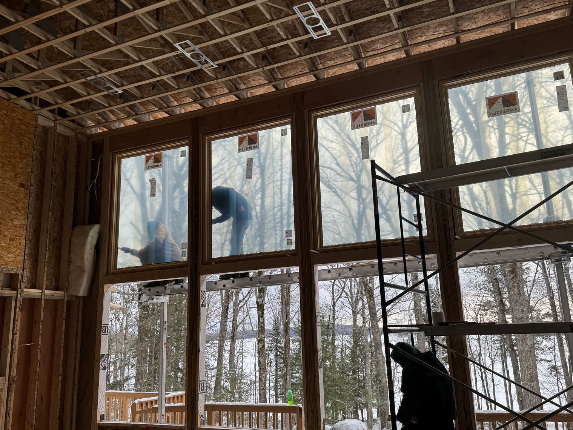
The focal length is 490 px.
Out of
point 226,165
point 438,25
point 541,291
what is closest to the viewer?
point 438,25

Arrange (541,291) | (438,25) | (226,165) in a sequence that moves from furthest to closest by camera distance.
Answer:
(541,291) → (226,165) → (438,25)

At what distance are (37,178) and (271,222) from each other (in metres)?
3.35

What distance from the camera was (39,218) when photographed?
21.9ft

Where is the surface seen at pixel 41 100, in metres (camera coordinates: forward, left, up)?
(6.78, 3.38, 1.57)

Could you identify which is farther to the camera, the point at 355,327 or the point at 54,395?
the point at 355,327

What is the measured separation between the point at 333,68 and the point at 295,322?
5.52 meters

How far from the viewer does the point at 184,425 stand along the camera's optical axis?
18.9 feet

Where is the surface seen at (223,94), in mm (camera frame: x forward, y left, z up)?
(6294, 800, 1538)

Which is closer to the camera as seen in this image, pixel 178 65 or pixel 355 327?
pixel 178 65

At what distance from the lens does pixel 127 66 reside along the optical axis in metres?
5.46

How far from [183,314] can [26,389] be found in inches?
221

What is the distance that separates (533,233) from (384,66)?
2472 millimetres

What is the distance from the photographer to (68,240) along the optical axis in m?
6.84

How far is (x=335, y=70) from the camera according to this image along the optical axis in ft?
20.3

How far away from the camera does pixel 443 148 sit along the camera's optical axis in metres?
5.31

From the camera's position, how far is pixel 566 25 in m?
5.10

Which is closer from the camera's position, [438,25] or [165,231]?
[438,25]

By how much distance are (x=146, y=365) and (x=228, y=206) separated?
23.4 ft

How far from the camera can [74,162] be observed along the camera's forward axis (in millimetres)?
7158

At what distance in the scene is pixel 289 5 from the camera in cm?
518

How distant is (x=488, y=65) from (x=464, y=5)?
0.68m

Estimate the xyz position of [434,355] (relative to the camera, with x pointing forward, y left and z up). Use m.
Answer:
(3.97, -1.19, -1.13)
